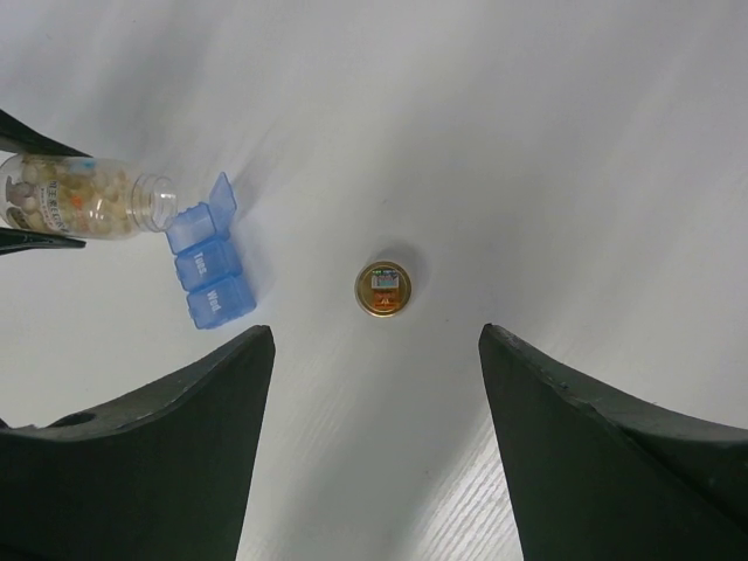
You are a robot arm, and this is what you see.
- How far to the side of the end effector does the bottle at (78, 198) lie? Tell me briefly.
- Something like 17.6 centimeters to the left.
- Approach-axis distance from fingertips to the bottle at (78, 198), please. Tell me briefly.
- 12.6 centimeters.
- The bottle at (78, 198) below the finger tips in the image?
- No.
